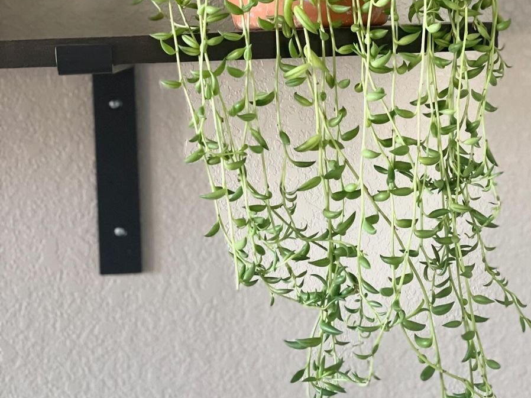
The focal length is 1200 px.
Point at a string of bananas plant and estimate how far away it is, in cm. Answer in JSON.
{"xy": [413, 9], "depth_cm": 64.8}
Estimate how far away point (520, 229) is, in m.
0.808
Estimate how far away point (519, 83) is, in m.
0.802
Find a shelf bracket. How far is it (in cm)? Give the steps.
Pixel: (111, 153)
Edge pixels: (97, 45), (129, 271)
Size in pixels = √((129 - 97)² + (271 - 45)²) = 228 px
Physical size ≈ 15.2 cm
Distance = focal length × physical size / size in pixels = 1200 × 15.2 / 228 = 80.0 cm
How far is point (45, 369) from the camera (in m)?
0.809
